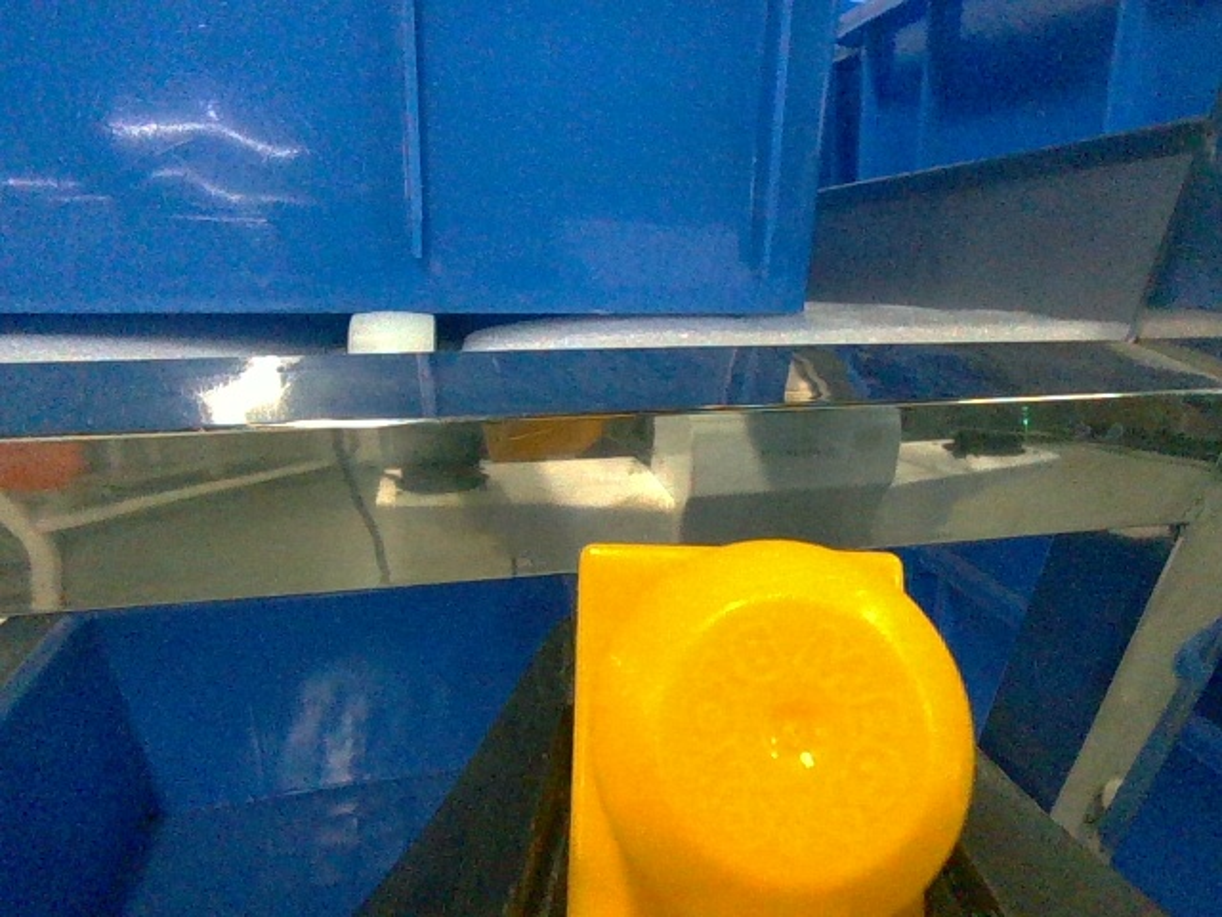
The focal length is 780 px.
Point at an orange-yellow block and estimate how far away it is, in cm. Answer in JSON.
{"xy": [774, 753], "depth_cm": 6.1}
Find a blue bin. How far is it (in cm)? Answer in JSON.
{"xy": [485, 157], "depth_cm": 20.5}
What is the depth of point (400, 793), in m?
0.592
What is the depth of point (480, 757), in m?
0.069
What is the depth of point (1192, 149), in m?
0.211
